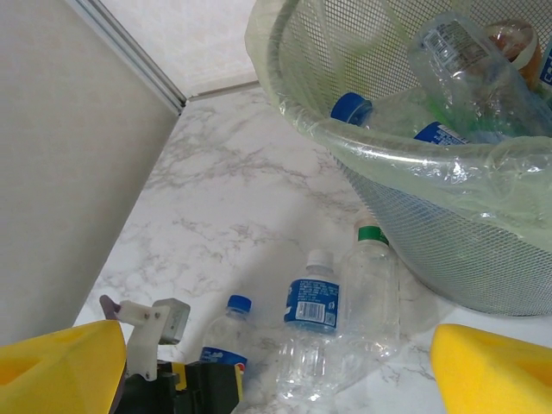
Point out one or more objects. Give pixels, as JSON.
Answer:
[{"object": "white-capped bottle", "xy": [308, 333]}, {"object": "clear green-labelled bottle", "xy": [371, 293]}]

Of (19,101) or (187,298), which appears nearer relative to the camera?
(187,298)

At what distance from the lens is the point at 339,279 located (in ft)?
1.198

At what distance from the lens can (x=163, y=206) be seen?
0.669m

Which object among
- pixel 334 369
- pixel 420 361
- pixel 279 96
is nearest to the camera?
pixel 279 96

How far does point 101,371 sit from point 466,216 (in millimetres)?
152

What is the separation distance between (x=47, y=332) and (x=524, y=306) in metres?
0.757

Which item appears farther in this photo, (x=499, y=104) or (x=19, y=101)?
(x=19, y=101)

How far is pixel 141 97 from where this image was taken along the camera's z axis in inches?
32.32

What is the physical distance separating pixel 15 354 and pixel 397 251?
305 millimetres

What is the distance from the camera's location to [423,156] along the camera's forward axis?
0.123m

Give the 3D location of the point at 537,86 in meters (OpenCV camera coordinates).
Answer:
(0.212, -0.100, 0.272)

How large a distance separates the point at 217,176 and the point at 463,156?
0.551 metres

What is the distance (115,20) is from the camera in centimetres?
71.7

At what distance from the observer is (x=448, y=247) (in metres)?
0.213

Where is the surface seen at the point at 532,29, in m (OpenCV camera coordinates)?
(0.207, -0.145, 0.271)

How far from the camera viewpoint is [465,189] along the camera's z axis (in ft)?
0.399

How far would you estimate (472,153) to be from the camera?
0.114m
